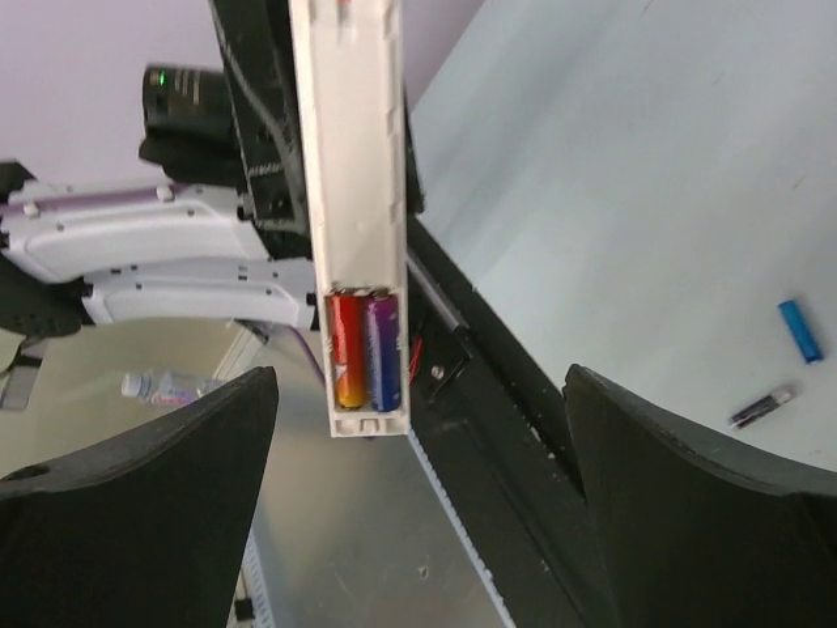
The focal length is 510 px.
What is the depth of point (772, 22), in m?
0.394
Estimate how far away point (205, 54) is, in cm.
61.9
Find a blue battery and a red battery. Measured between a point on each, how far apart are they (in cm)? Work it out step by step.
Blue battery: pixel (791, 313), depth ~ 33.7 cm
Red battery: pixel (344, 306), depth ~ 17.2 cm
Gap in the image plane ~ 27.2 cm
Depth gap = 33.7 - 17.2 = 16.5 cm
Distance = sqrt(gap in the image plane**2 + depth gap**2) = sqrt(27.2**2 + 16.5**2) = 31.8 cm
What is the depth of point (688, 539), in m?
0.079
